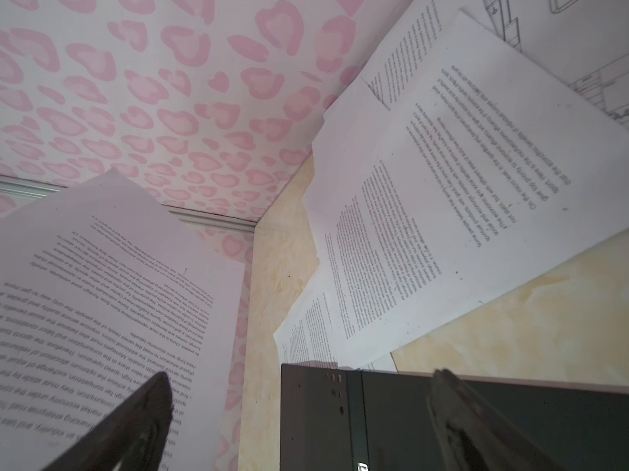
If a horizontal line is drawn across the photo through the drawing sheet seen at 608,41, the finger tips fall below it.
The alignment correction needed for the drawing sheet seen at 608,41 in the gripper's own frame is 16 centimeters right and 11 centimeters up.
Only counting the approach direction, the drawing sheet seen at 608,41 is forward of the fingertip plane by 11 centimeters.
